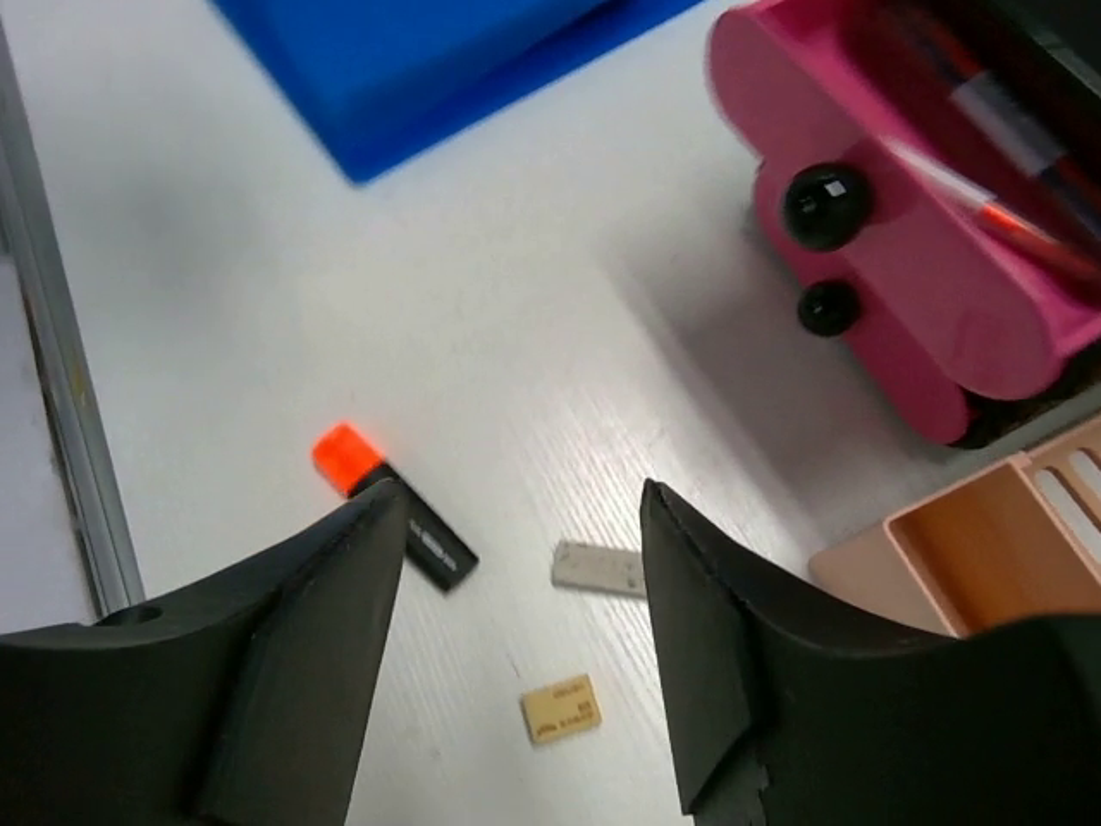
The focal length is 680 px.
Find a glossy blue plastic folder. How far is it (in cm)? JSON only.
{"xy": [384, 76], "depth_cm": 45.0}
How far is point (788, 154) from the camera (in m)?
0.257
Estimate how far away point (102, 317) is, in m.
0.403
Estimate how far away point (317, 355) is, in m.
0.390
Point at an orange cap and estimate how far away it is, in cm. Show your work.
Location: (346, 456)
Opposite edges: (325, 476), (362, 438)
Apparent size = sqrt((362 - 325)^2 + (476 - 438)^2) = 53 px
Actual size ≈ 2.7 cm
Distance from the camera = focal length * actual size / apparent size = 680 * 2.7 / 53 = 34.6 cm
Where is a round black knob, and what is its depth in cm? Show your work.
Location: (828, 198)
Opposite edges: (783, 207), (871, 207)
Apparent size = 871 - 783 = 88 px
Actual size ≈ 2.9 cm
Distance from the camera = focal length * actual size / apparent size = 680 * 2.9 / 88 = 22.4 cm
